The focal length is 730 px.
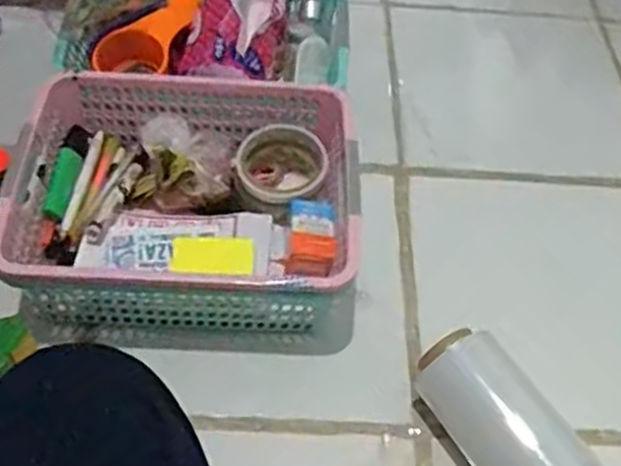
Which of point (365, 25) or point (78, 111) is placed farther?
point (365, 25)

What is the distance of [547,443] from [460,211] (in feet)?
1.099

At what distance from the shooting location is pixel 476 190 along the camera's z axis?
852mm

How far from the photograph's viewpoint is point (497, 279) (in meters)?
0.877

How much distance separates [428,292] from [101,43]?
0.471 metres

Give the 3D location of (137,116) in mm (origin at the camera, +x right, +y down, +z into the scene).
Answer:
(-179, -121, 757)

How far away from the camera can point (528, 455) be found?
0.587 meters

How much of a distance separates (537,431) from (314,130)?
378mm

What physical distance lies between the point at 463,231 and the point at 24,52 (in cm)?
60.5

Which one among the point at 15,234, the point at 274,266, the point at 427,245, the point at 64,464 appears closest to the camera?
the point at 64,464

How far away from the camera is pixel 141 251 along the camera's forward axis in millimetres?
695

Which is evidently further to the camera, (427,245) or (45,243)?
(427,245)

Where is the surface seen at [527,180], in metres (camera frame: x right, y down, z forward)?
(0.254, -0.062, 0.854)

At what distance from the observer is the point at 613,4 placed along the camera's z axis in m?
1.226

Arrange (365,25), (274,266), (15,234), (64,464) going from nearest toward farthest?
1. (64,464)
2. (15,234)
3. (274,266)
4. (365,25)

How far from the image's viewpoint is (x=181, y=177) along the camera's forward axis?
732 millimetres

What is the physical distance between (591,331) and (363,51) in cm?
49.3

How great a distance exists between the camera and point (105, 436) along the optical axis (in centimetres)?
49.2

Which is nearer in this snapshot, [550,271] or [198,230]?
[198,230]

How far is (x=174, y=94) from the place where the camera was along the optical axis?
0.746m

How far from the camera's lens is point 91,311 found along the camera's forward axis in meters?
0.665

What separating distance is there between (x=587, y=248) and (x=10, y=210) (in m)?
0.628

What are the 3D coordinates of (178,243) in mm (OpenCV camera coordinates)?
(-127, 10, 698)
